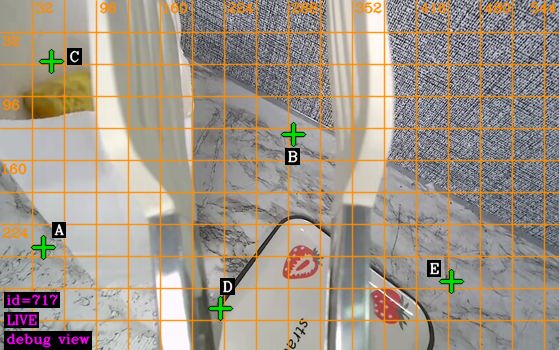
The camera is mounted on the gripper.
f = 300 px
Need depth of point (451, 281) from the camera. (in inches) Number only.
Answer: 19.3
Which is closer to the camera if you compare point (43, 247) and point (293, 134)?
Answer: point (43, 247)
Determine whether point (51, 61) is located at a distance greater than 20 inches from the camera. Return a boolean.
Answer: false
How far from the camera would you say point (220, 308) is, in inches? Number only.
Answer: 14.4
